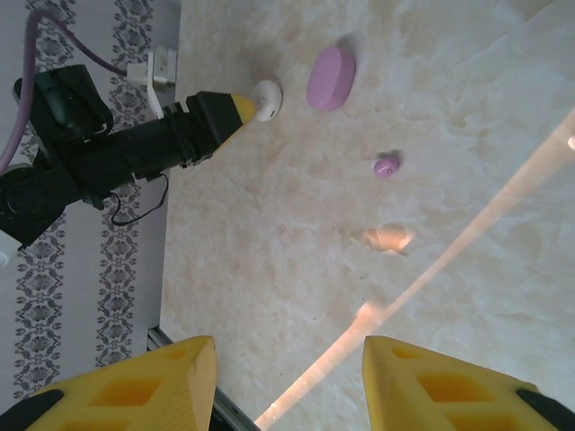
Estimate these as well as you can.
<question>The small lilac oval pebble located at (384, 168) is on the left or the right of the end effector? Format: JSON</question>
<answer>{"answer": "right"}</answer>
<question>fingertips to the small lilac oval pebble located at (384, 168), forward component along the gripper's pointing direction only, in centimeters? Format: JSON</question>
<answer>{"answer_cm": 22.2}</answer>
